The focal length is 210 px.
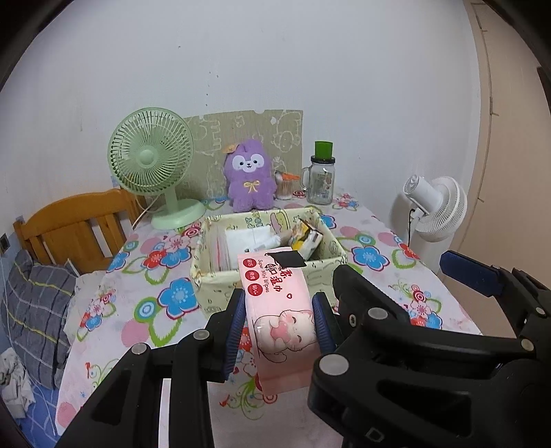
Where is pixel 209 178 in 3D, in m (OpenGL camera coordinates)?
(-0.229, 0.208, -0.662)

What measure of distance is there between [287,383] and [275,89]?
70.8 cm

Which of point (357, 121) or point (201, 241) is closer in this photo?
point (201, 241)

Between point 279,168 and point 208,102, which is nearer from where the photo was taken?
point 208,102

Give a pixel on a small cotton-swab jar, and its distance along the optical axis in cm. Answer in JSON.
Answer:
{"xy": [285, 186], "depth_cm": 63.9}

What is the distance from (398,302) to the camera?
307 millimetres

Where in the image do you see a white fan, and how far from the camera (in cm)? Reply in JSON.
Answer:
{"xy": [437, 210], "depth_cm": 64.9}

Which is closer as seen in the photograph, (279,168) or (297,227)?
(297,227)

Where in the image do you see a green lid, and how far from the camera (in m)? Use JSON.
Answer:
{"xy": [323, 150], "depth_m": 0.548}

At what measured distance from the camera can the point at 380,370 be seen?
0.148 ft

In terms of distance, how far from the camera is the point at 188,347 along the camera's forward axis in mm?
68

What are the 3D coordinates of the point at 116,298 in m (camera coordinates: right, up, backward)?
(-0.311, -0.112, -0.311)

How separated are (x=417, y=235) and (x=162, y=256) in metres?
1.19

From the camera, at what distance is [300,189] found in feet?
2.40

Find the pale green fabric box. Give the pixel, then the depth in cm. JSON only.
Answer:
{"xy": [214, 286], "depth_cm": 23.6}

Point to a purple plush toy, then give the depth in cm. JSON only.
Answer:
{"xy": [249, 179], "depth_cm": 56.7}

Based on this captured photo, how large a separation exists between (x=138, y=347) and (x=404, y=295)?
0.38 m

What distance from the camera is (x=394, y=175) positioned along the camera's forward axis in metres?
0.78

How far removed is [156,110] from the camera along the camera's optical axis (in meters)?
0.34

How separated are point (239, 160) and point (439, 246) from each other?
4.345 ft

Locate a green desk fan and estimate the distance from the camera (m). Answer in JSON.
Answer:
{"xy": [151, 165], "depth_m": 0.389}

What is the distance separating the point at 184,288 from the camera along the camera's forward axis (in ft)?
1.14

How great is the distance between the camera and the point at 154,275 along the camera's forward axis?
373 mm
